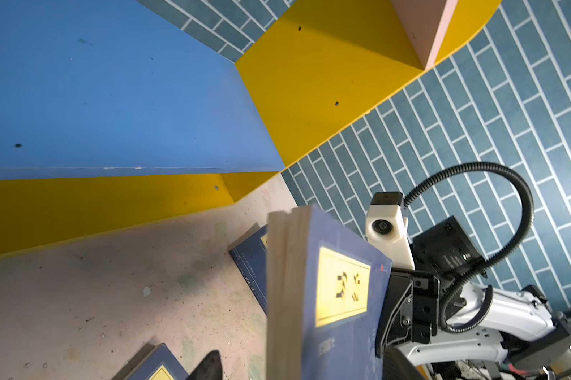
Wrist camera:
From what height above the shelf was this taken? approximately 30.5 cm
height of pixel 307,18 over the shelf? approximately 28.8 cm
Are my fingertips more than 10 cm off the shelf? yes
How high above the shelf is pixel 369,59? approximately 33.9 cm
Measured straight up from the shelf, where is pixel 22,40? approximately 14.5 cm
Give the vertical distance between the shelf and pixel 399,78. approximately 36.2 cm
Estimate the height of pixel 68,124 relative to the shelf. approximately 14.4 cm
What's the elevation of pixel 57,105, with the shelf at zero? approximately 14.4 cm
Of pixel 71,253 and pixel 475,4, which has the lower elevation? pixel 71,253
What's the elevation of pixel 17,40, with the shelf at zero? approximately 14.5 cm
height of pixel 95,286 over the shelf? approximately 0.0 cm
